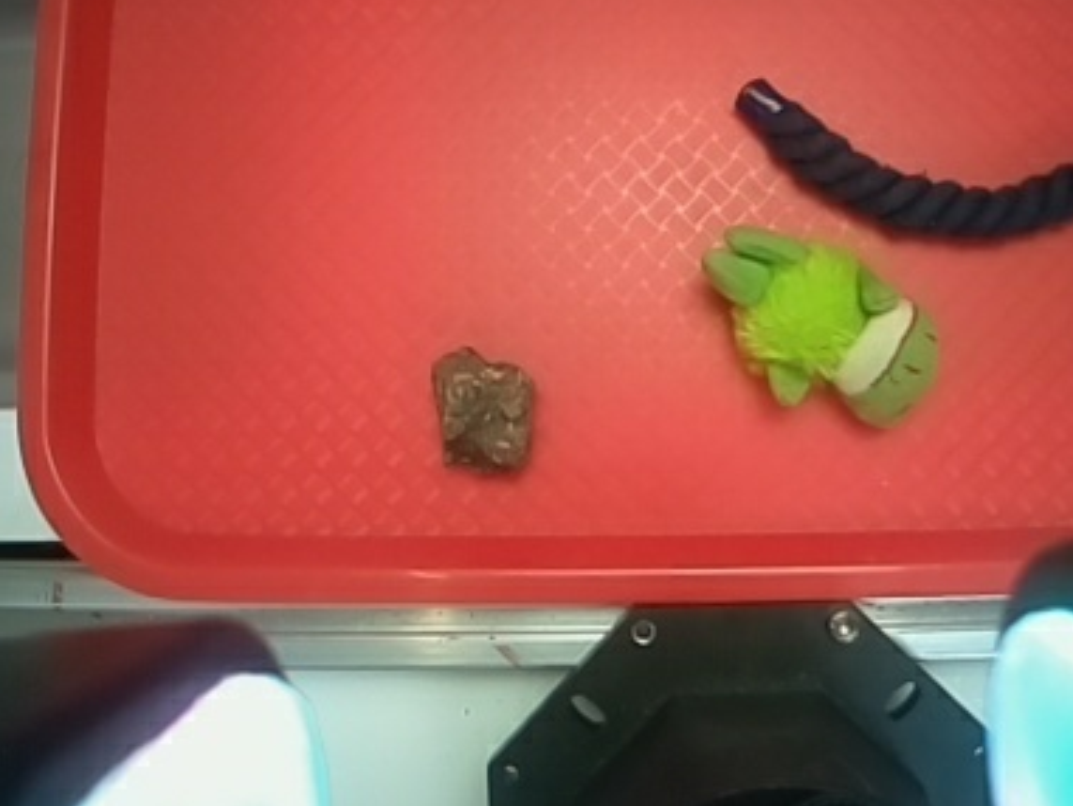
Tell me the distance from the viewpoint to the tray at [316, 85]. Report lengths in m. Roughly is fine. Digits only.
0.30
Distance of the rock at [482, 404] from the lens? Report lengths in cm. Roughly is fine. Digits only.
27
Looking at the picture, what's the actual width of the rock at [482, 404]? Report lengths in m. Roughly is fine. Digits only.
0.03
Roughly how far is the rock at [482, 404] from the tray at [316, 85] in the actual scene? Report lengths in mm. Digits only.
120
